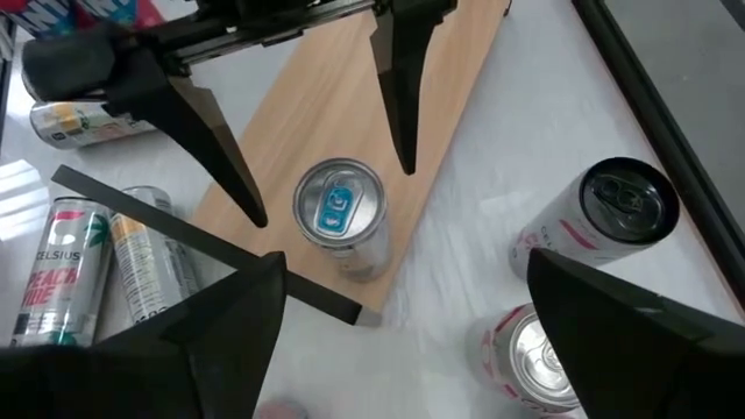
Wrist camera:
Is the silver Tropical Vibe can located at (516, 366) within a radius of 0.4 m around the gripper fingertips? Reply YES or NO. YES
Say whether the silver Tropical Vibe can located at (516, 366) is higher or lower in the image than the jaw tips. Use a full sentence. In the image, the silver Tropical Vibe can located at (516, 366) appears lower than the jaw tips.
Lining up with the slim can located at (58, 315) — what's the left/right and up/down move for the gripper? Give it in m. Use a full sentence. For a straight-on approach to the slim can located at (58, 315), shift the end effector 0.291 m to the left and 0.151 m down.
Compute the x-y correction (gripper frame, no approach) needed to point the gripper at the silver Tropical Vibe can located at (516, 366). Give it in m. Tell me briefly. It's 0.079 m to the right and 0.114 m down.
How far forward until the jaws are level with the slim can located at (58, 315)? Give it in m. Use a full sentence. Along the gripper's pointing direction, the slim can located at (58, 315) lies ahead of the fingertips by 0.182 m.
